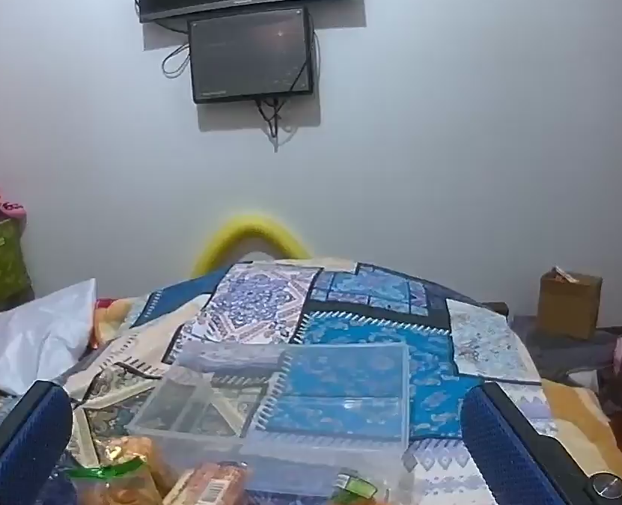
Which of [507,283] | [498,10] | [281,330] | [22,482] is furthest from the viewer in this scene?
[507,283]

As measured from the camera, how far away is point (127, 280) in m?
1.687

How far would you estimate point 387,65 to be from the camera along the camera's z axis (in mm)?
1387

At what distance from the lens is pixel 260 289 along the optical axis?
0.752 meters

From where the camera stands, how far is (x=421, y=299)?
75.9 centimetres

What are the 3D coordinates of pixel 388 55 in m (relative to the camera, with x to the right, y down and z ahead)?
(0.256, -0.626, 1.376)

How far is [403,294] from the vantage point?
759mm

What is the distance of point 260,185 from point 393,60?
60.9 cm

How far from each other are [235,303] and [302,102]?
930mm

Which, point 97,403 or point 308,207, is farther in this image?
point 308,207

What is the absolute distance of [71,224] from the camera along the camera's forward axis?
5.367ft

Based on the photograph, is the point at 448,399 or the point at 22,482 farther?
the point at 448,399

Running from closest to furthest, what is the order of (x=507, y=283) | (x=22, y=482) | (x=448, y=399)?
(x=22, y=482) < (x=448, y=399) < (x=507, y=283)

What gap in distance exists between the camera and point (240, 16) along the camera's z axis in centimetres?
130.0

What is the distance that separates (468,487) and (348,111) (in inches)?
49.83

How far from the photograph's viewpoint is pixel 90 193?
1.594 metres

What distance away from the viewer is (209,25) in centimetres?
131.3

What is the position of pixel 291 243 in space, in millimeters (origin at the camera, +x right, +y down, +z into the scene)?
(-66, -31, 1581)

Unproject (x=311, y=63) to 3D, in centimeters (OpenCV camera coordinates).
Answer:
(1.1, -57.8, 134.3)

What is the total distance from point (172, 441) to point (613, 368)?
1.330 meters

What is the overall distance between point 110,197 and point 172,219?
26.0 cm

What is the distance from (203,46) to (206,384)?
1149mm
